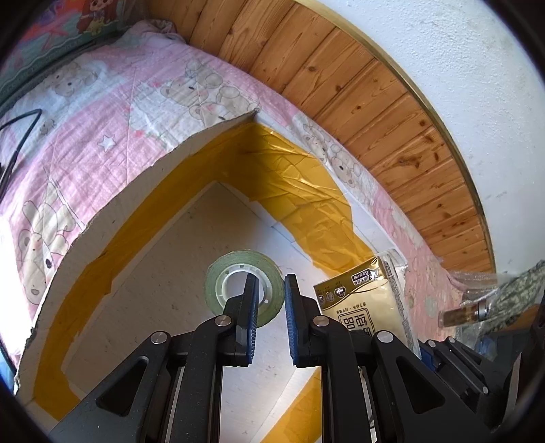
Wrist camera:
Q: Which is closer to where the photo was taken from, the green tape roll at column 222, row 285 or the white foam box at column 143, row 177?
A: Closer: the white foam box
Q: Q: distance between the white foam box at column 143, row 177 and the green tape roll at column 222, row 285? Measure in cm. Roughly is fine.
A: Around 8 centimeters, point to point.
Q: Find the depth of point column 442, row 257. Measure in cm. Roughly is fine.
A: That's 55 centimeters.
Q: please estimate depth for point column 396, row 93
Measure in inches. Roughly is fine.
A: Close to 11 inches.
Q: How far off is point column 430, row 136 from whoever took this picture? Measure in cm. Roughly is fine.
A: That's 31 centimeters.
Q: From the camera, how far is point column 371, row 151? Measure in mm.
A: It's about 412 millimeters away.
